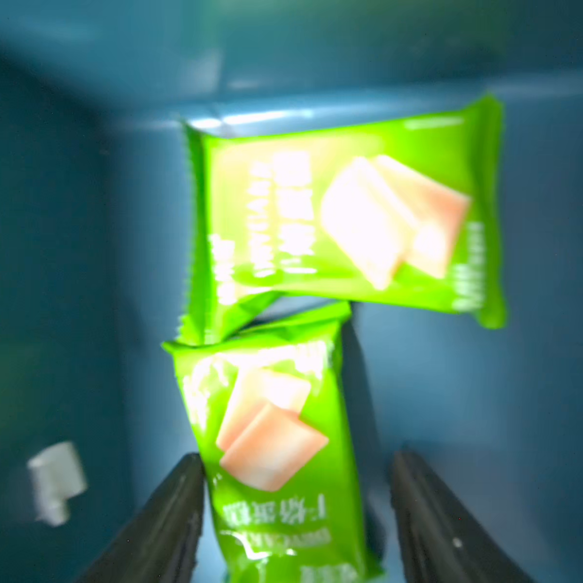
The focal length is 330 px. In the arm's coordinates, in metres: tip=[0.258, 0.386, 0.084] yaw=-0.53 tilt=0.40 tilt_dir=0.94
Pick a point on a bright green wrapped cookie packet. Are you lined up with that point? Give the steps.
Bright green wrapped cookie packet: at (271, 443)
Where the gripper would land: (293, 475)
Gap right in the picture ≈ -0.006 m
Gap up in the picture ≈ 0.015 m
Picture right, in the arm's axes = (cos(yaw), sin(yaw)) = (cos(-0.53), sin(-0.53)) = (0.863, -0.506)
Picture up, in the arm's axes = (-sin(yaw), cos(yaw)) = (0.506, 0.863)
Move = gap right × picture right + gap up × picture up = -0.006 × (0.863, -0.506) + 0.015 × (0.506, 0.863) = (0.002, 0.016) m
New position = tip + move = (0.258, 0.386) + (0.002, 0.016) = (0.260, 0.402) m
Distance to move = √(0.002² + 0.016²) = 0.016 m
Lined up (within 0.02 m)? 0.016 < 0.02, so yes
